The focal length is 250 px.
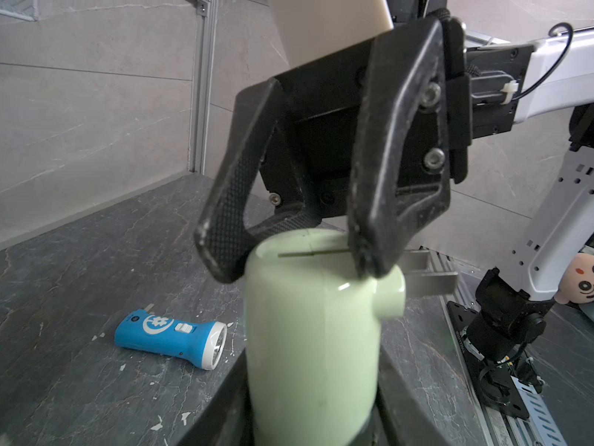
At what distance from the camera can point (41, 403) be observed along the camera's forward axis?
259 mm

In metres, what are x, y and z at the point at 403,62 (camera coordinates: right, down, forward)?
(0.031, -0.044, 0.069)

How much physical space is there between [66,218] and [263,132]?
0.540 meters

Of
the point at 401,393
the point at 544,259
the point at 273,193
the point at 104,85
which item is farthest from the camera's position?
the point at 104,85

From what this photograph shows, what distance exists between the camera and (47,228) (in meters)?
0.438

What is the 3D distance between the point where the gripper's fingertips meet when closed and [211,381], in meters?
0.266

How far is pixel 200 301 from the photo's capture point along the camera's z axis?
39.1cm

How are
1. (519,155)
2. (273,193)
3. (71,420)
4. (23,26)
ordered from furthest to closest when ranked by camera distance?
(519,155)
(23,26)
(71,420)
(273,193)

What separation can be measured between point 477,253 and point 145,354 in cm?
80.0

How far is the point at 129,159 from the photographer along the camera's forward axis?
57.6cm

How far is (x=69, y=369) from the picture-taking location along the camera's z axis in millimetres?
286

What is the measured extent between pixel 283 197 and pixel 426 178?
0.064 meters

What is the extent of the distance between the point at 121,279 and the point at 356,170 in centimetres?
43.8

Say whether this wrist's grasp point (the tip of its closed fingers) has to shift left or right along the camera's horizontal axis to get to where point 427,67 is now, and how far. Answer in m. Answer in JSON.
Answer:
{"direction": "right", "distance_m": 0.034}

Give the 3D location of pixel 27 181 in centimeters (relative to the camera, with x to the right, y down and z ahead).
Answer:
(-42.3, -6.2, 42.1)

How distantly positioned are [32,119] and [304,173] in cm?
50.4

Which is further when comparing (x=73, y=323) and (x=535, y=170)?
(x=535, y=170)

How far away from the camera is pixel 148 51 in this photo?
530 mm

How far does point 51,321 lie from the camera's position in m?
0.321

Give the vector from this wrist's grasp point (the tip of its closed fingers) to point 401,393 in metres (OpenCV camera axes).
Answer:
(0.024, -0.001, -0.025)

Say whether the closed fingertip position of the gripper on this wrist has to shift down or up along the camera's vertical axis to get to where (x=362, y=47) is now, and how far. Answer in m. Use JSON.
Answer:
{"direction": "up", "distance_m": 0.109}

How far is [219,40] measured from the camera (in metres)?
0.651

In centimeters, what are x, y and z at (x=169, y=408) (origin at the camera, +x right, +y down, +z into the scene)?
(-13.2, 18.0, 27.6)

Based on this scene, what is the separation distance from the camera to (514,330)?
1.187 ft

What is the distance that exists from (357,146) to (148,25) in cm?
65.6

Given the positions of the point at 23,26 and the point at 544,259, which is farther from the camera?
the point at 23,26

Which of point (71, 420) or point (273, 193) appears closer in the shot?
point (273, 193)
